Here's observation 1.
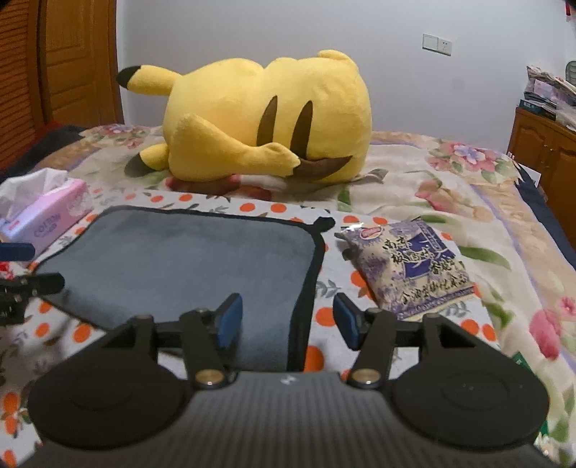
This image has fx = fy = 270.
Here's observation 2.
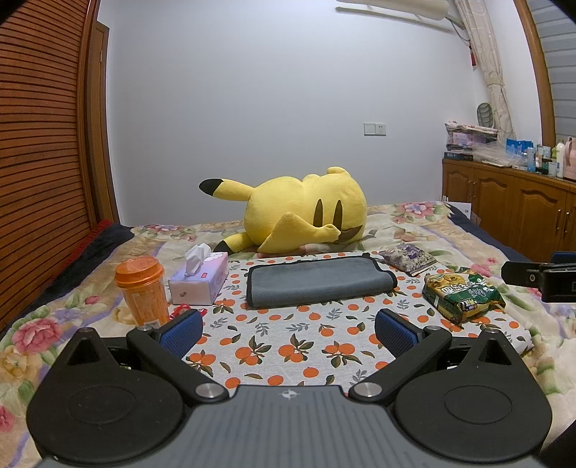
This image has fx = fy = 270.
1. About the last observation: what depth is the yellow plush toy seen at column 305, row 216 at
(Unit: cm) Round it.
Roughly 79 cm
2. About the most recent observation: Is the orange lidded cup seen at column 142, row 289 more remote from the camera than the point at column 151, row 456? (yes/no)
Yes
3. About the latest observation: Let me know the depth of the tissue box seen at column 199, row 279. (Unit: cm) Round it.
Roughly 50 cm
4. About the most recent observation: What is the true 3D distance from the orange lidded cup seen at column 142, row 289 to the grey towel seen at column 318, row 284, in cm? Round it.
Roughly 33 cm
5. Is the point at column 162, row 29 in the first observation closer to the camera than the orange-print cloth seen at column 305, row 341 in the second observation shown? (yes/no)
No
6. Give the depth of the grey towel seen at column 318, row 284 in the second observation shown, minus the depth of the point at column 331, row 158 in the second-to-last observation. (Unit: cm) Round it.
13 cm
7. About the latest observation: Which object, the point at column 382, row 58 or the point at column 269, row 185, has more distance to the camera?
The point at column 382, row 58
